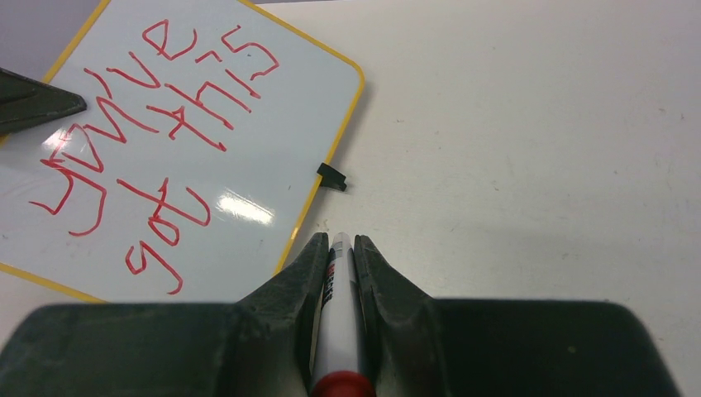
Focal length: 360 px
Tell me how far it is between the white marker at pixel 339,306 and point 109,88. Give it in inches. 14.8 in
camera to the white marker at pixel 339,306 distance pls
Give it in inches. 3.8 in
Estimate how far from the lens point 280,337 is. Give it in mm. 45 mm
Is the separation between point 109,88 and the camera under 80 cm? yes
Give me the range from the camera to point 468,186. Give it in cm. 37.0 cm
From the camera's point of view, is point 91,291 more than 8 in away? yes
